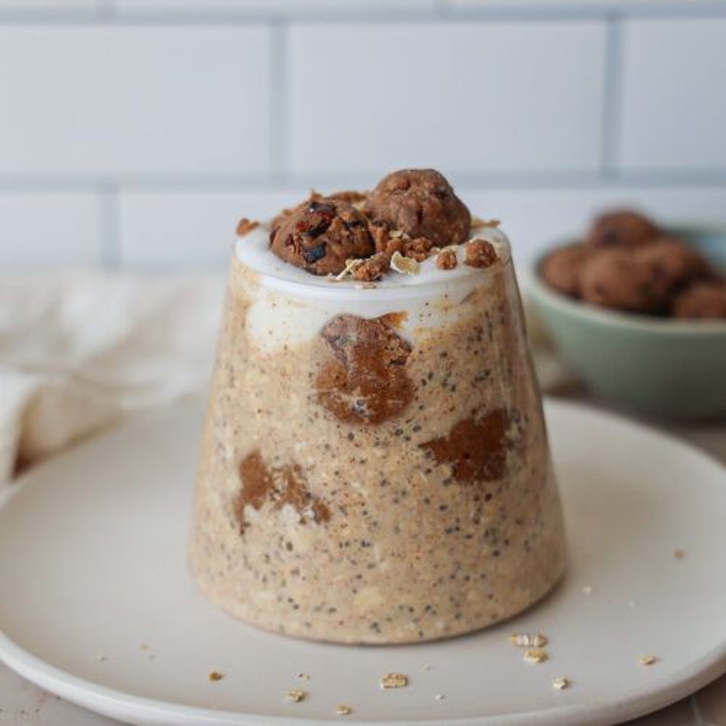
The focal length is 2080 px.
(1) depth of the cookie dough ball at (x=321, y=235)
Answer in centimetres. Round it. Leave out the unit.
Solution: 48
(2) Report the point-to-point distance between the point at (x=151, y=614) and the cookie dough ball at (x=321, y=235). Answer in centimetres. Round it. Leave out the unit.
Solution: 10
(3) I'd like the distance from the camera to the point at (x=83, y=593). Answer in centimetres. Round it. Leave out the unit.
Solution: 52
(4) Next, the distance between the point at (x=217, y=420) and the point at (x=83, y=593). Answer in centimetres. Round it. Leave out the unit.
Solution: 5
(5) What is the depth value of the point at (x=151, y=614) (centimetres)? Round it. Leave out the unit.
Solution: 51
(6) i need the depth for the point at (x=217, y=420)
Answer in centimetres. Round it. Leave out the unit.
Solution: 51
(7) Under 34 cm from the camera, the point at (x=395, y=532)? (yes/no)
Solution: no
